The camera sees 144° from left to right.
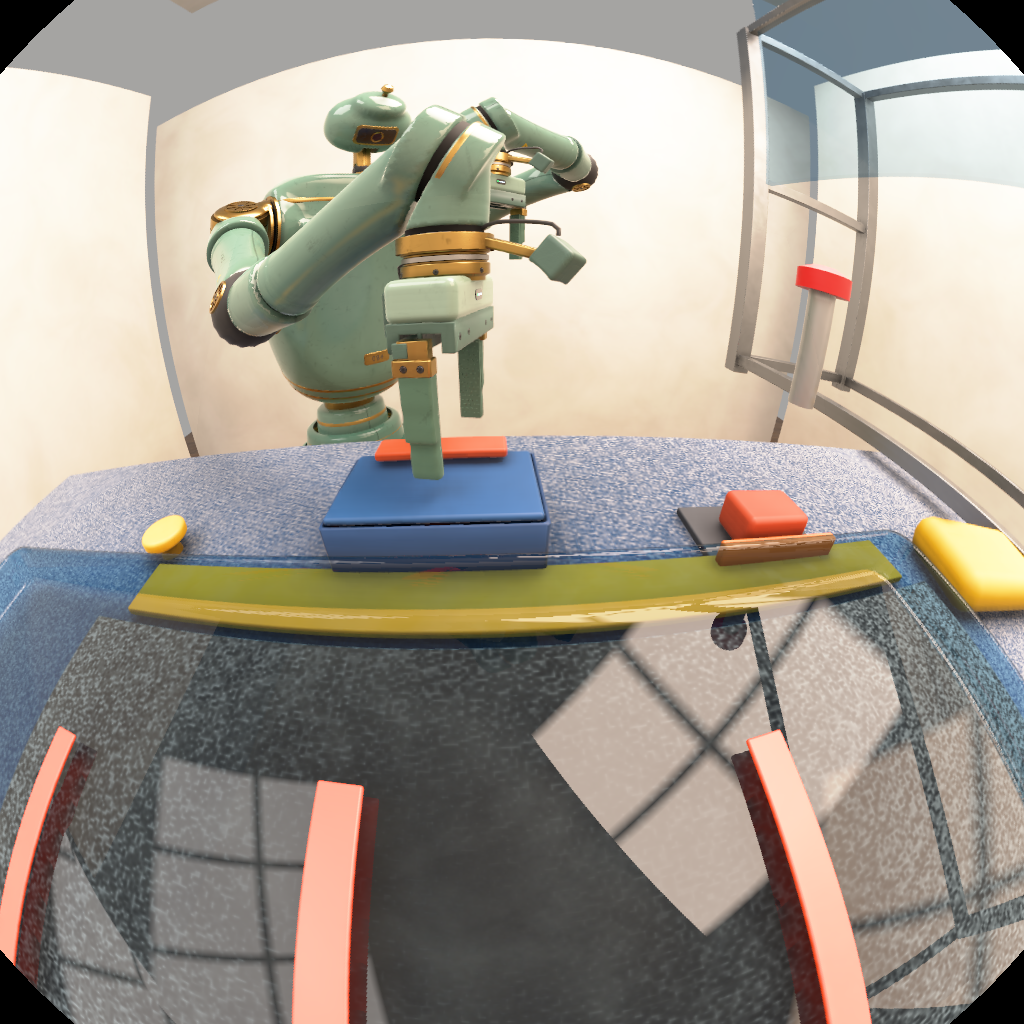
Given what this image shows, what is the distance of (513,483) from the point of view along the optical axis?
0.980 ft

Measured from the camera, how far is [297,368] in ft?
2.251

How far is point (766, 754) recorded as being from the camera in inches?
5.62

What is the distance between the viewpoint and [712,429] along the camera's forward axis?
213.4 cm

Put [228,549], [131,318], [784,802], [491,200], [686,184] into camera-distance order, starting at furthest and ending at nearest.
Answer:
[686,184]
[131,318]
[491,200]
[228,549]
[784,802]

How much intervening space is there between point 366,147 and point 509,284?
1.273m

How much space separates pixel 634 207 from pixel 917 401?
1.466m

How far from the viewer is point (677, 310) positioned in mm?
1753

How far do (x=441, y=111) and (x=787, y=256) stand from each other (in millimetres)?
2368

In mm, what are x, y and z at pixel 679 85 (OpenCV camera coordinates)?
(809, -2061, 1049)

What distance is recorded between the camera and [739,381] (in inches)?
77.51

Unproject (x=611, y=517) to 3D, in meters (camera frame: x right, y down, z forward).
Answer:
(0.090, 0.005, 0.360)

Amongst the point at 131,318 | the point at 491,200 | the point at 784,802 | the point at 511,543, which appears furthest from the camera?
the point at 131,318

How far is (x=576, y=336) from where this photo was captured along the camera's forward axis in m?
1.826

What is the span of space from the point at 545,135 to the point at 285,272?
0.489 meters

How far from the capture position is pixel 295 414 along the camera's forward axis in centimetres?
193.9

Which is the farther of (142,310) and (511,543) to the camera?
(142,310)

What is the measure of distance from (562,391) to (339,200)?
1849mm

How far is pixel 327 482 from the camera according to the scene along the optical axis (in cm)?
41.2

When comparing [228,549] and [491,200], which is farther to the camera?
[491,200]

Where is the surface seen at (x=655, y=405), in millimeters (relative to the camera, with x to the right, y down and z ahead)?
(773, -573, 2043)

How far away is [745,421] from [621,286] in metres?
1.107
